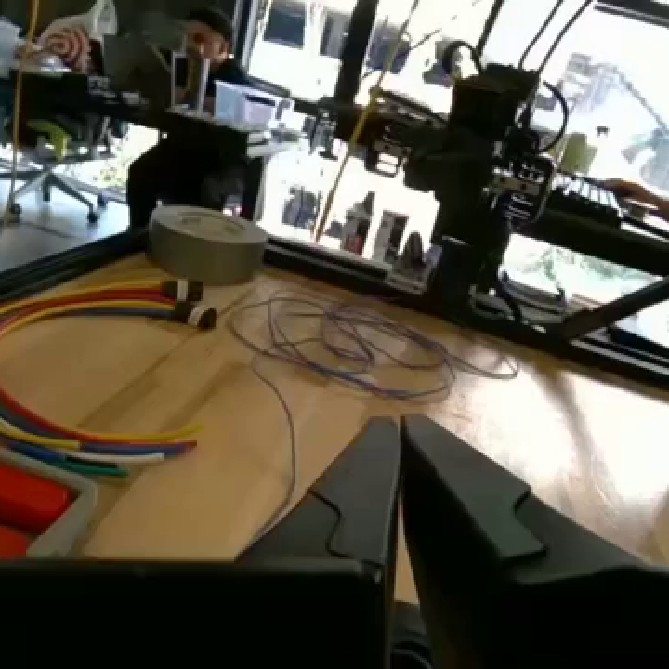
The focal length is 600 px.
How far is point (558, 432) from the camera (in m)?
0.55
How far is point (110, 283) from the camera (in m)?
0.61
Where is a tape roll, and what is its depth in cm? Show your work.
Pixel: (205, 242)
Endpoints: (149, 234), (260, 258)
Span in pixels = sqrt((260 - 149)^2 + (258 - 234)^2) = 114 px
Real span ≈ 12.6 cm
Distance from the camera = focal length * real span / span in pixels = 600 * 12.6 / 114 = 66.3 cm
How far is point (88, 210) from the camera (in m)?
3.66
